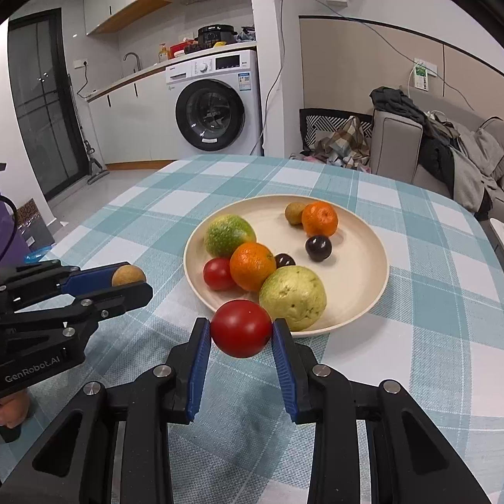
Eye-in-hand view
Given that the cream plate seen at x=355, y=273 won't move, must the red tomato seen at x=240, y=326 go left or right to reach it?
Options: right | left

right

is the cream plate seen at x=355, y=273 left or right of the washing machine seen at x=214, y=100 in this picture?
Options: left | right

right

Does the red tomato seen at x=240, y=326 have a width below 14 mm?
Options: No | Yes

No

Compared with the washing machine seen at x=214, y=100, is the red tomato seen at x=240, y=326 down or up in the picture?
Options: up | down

down

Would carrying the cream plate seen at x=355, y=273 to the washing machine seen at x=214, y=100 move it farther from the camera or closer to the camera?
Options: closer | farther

farther

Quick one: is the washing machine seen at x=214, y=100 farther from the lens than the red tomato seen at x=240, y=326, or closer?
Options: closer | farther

farther

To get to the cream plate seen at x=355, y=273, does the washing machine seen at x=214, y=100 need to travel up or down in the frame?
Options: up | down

down

